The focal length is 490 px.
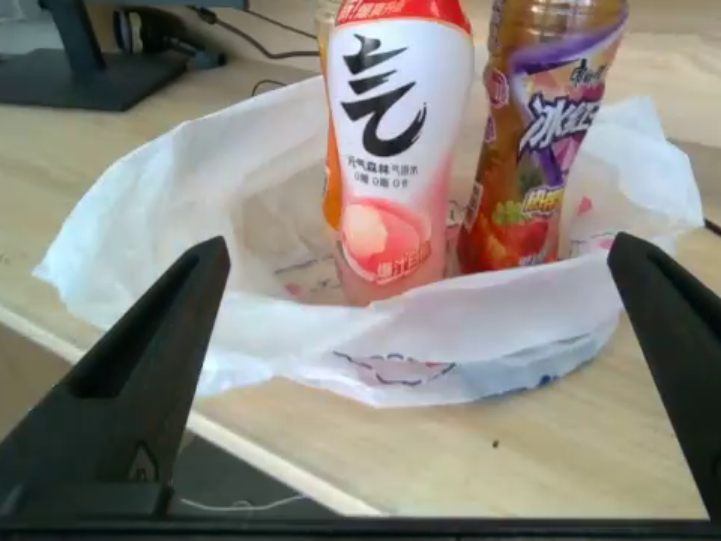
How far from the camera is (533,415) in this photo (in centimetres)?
24.6

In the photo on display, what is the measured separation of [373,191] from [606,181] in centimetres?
18.0

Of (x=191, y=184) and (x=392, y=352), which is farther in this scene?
(x=191, y=184)

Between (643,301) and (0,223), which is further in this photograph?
(0,223)

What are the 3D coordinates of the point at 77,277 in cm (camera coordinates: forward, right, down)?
(24.1, -13.5, 0.3)

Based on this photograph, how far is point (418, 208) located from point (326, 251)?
0.395 feet

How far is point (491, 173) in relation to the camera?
27.7cm

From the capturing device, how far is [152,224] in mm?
269

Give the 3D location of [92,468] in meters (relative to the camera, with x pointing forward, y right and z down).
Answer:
(0.065, -0.034, 0.025)

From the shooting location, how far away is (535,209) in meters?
0.28

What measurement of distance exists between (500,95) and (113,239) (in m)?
0.21

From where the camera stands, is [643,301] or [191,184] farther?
[191,184]

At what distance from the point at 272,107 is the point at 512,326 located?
8.37 inches

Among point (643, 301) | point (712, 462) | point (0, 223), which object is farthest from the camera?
point (0, 223)

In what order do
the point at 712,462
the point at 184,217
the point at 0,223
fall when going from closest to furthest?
the point at 712,462 < the point at 184,217 < the point at 0,223

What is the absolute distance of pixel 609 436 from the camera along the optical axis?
237mm

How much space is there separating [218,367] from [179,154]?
147mm

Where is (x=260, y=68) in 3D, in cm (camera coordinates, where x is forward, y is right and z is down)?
(69.9, -13.9, -28.4)

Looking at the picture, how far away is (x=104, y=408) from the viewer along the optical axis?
2.92 inches

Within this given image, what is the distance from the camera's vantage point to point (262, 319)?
223mm

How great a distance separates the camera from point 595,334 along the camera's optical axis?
0.873 feet

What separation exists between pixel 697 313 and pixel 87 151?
22.31 inches

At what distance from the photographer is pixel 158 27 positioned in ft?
2.40
